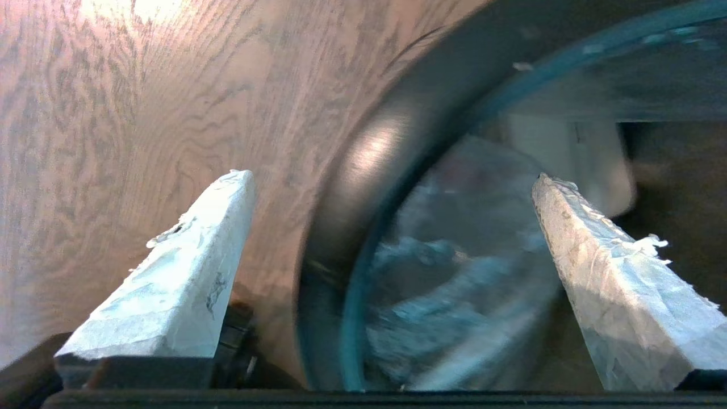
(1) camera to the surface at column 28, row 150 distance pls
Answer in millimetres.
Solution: 464
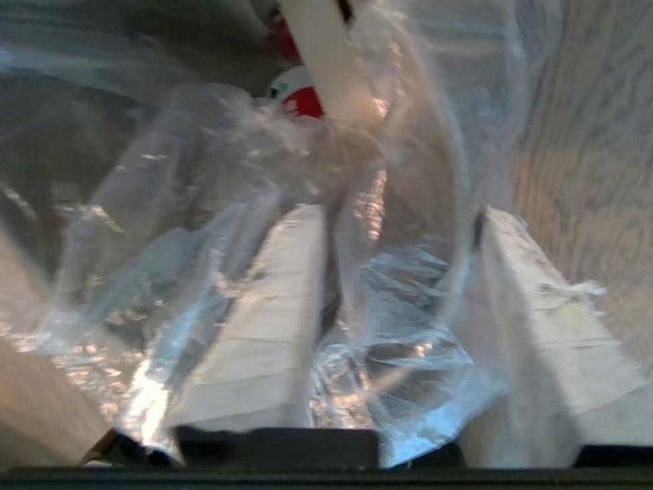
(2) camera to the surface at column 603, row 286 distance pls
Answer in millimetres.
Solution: 417
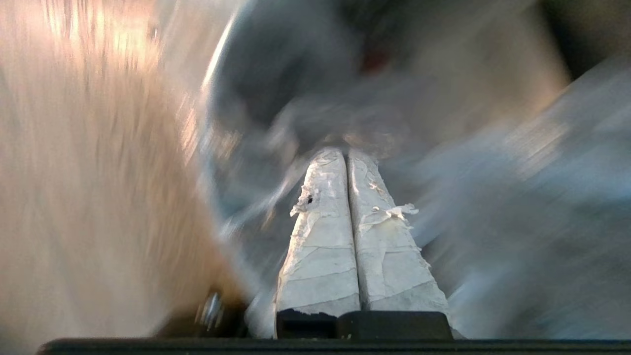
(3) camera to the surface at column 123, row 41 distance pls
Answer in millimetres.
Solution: 474
